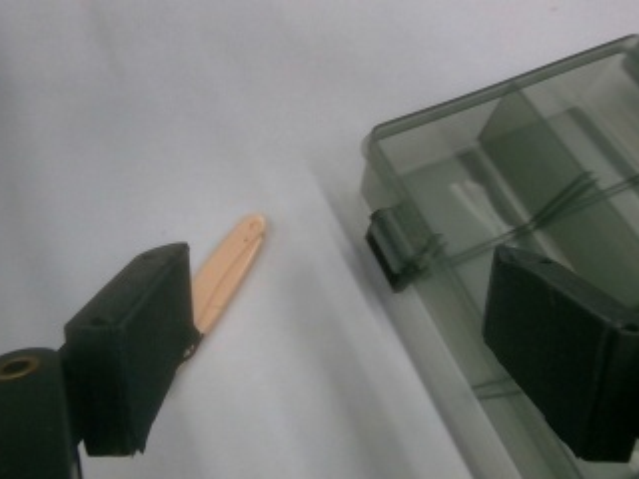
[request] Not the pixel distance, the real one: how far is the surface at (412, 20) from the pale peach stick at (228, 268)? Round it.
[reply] 0.17 metres
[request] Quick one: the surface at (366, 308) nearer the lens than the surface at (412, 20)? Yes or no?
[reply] yes
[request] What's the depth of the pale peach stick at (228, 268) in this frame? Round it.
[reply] 0.17 metres
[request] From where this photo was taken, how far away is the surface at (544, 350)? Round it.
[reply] 0.08 metres
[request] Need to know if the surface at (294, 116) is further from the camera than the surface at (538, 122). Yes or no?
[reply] yes
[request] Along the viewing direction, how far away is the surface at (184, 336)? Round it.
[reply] 0.09 metres
